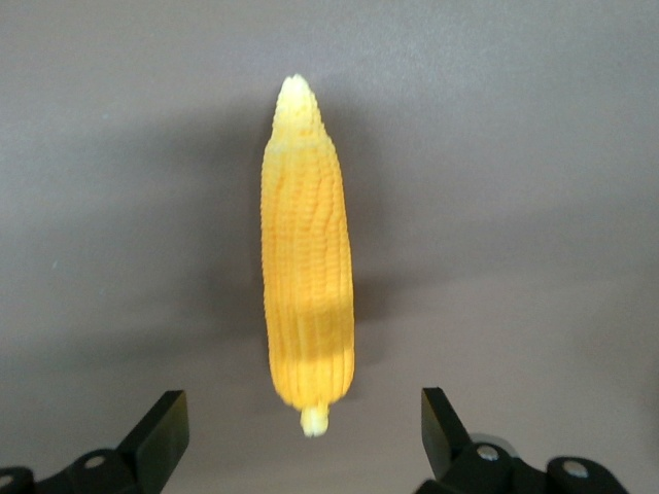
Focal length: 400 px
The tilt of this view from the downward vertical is 19°.
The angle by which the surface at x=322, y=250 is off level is 25°.
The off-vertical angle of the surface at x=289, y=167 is 78°.
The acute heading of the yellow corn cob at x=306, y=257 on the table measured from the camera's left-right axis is 89°.
